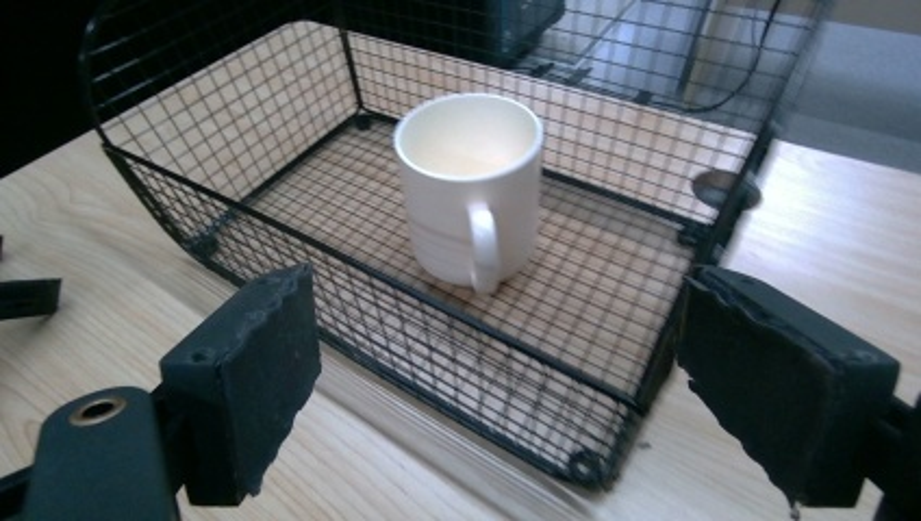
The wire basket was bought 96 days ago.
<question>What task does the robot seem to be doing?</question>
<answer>Picking up or placing a mug</answer>
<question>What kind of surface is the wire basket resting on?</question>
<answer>A light wood-grain tabletop</answer>
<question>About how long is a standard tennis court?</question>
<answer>A standard tennis court is about 23.8 metres long.</answer>
<question>For a two-finger grasp, how wide is the white mug @ <468, 185>? Use a full sentence.</question>
<answer>Side to side, the width of the white mug @ <468, 185> is about 2.9in.</answer>
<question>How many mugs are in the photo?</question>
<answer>There is one mug.</answer>
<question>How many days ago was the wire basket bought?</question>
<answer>The wire basket was bought 96 days ago.</answer>
<question>How far does the white mug @ <468, 185> extend at its longest? Use a full sentence.</question>
<answer>Judging from the image, the white mug @ <468, 185> is about 4.6in long.</answer>
